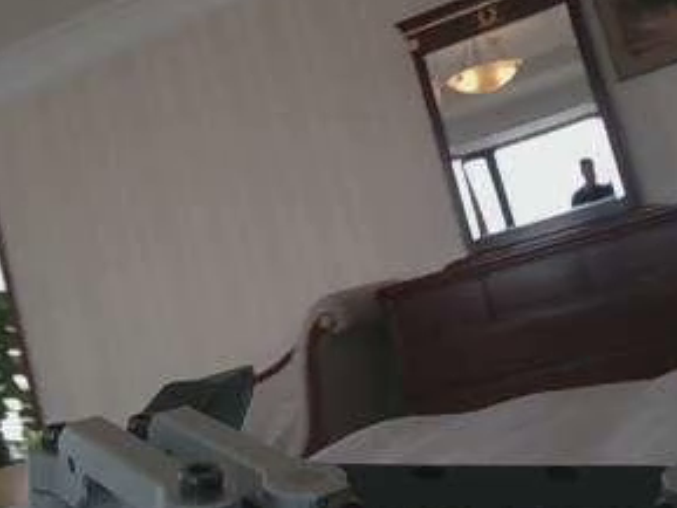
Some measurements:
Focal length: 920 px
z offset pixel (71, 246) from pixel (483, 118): 3 feet
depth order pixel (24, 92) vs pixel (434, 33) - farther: Pixel (24, 92)
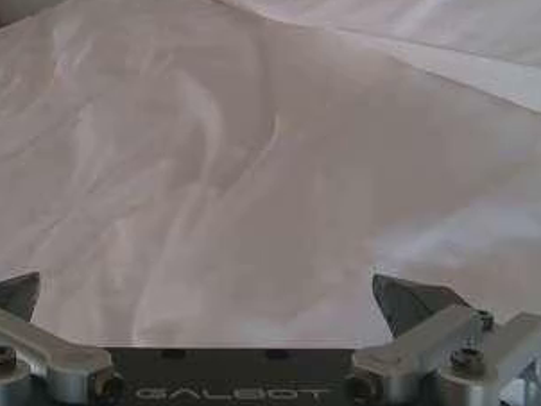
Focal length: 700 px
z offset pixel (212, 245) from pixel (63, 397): 1 foot
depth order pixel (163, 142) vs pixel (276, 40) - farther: Pixel (276, 40)
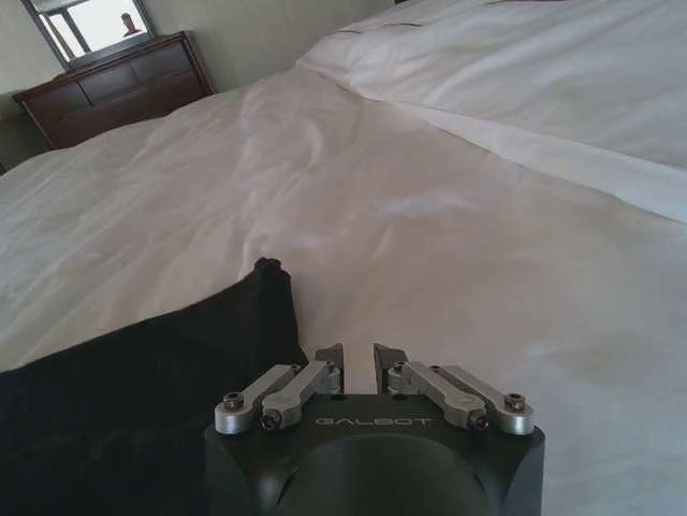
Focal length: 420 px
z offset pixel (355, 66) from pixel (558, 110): 2 feet
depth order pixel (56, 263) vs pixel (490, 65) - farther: Pixel (56, 263)
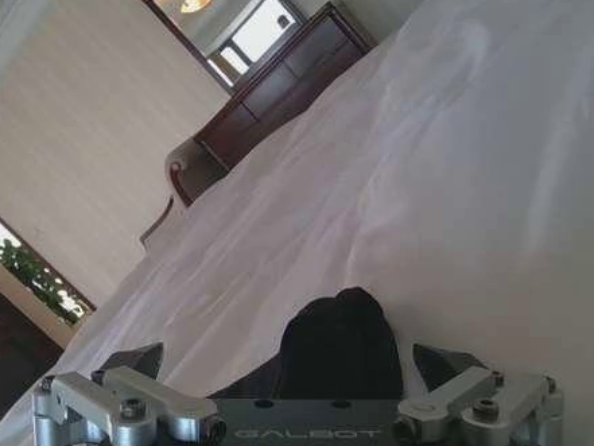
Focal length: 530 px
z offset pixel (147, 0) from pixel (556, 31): 10 feet
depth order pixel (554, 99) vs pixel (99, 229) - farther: Pixel (99, 229)
